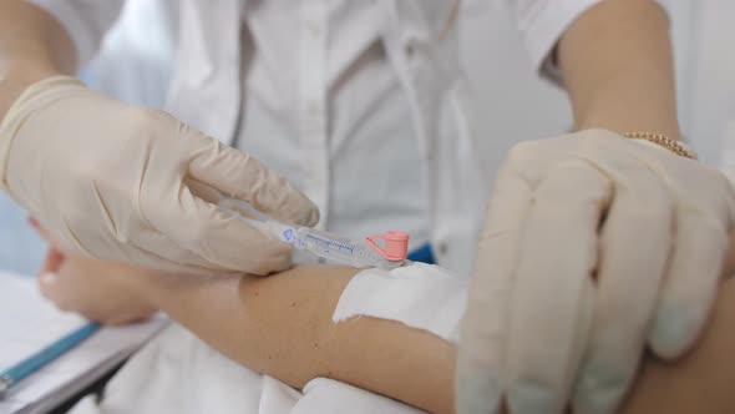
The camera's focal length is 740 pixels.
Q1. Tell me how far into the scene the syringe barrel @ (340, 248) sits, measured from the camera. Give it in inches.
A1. That's 14.7 in.

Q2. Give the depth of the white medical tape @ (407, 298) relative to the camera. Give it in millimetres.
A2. I'd estimate 342 mm.

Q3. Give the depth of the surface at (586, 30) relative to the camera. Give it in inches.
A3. About 19.2 in from the camera.

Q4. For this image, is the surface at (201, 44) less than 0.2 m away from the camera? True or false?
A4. false

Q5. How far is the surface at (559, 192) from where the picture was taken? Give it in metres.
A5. The depth is 0.287 m.

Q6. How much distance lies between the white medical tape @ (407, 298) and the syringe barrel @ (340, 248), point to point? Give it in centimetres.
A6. Roughly 5.0 cm in a straight line.

